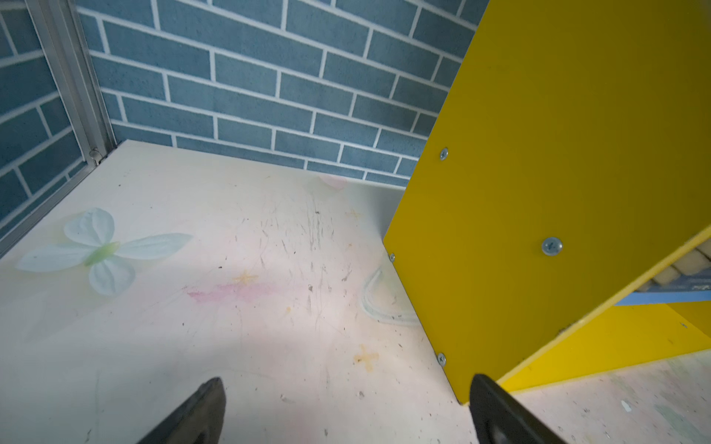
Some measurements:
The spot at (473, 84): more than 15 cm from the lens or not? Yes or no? Yes.
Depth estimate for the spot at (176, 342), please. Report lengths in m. Approximately 0.193 m.
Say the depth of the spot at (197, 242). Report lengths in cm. Approximately 27.0 cm.
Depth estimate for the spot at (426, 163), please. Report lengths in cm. The depth is 27.3 cm.
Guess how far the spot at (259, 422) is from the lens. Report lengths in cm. About 17.0 cm.
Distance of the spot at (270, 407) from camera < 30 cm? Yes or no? Yes.
